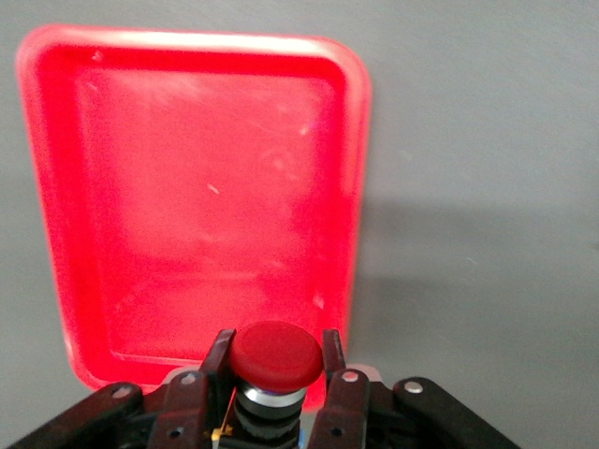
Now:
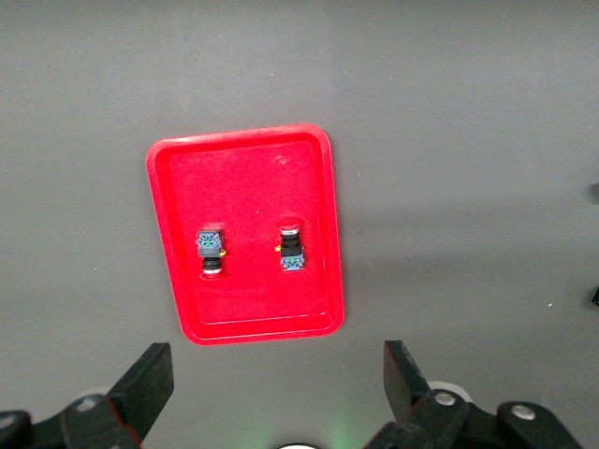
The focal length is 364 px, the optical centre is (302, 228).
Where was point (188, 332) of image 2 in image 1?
[81, 370]
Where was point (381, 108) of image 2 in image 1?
[470, 40]
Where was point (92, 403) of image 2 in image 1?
on the gripper
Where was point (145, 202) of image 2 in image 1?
[28, 146]
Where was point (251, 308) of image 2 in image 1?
[191, 345]
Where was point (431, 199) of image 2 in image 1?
[521, 220]
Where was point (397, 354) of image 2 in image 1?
on the gripper
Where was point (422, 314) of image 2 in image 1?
[460, 397]
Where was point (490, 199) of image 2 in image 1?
out of view
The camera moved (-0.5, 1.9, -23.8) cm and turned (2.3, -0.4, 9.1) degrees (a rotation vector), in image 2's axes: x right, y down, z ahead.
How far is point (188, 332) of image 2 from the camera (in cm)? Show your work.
In image 1: (81, 370)
Lens distortion: small
Corrected for the turn = (81, 370) rotated by (-2.3, 0.4, -9.1) degrees = (107, 420)
Shift in y = 420 − 332 = 88 px
Pixels from centre = 420 − 228 = 192 px
Depth = (focal length × move down − pixels from centre × move ahead) ÷ shift = (364 × 1.9 − 192 × (-23.8)) ÷ 88 = (691.6 − (-4569.6)) ÷ 88 = 5261.2 ÷ 88 = 59.8 cm
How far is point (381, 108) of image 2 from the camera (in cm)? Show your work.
In image 1: (470, 40)
Lens distortion: small
Corrected for the turn = (470, 40) rotated by (-2.3, 0.4, -9.1) degrees = (439, 34)
Shift in y = 34 − 108 = -74 px
Pixels from centre = 34 − 228 = -194 px
Depth = (focal length × move down − pixels from centre × move ahead) ÷ shift = (364 × 1.9 − (-194) × (-23.8)) ÷ (-74) = (691.6 − 4617.2) ÷ (-74) = -3925.6 ÷ (-74) = 53.0 cm
